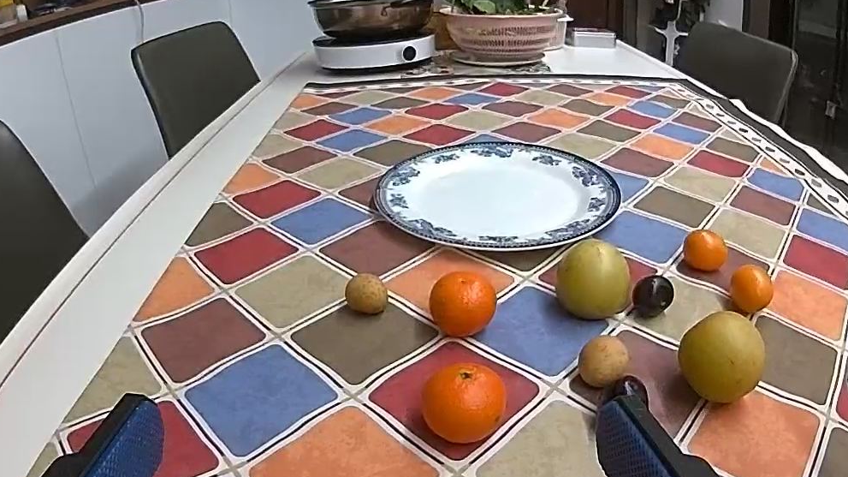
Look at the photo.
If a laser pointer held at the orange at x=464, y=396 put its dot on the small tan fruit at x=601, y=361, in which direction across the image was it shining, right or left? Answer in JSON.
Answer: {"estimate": "right"}
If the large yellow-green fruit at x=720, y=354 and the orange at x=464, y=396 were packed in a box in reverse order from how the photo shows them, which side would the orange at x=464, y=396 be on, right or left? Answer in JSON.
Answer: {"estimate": "right"}
